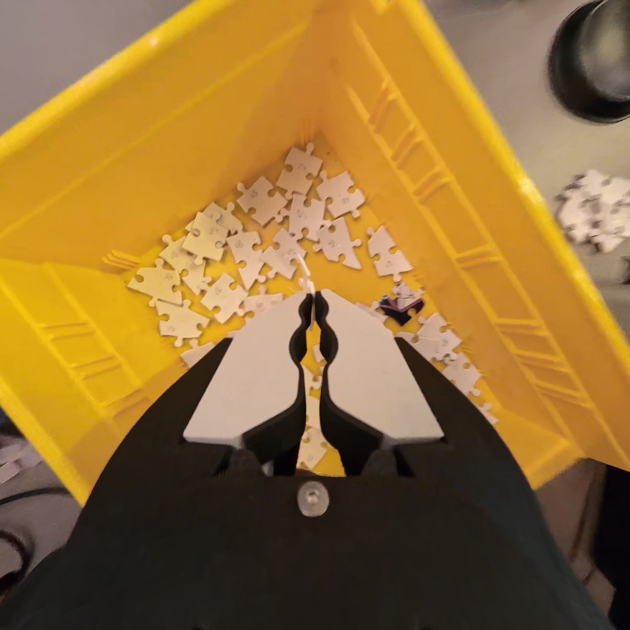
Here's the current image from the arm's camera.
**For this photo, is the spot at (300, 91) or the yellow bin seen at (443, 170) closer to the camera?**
the yellow bin seen at (443, 170)

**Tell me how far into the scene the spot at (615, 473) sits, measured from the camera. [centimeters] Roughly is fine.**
24 cm

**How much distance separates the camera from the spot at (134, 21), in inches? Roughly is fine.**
7 in

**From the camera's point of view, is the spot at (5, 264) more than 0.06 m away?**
yes

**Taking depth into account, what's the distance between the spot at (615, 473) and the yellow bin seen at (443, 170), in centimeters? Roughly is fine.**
32 cm

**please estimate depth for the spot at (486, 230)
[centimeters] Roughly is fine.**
13 cm

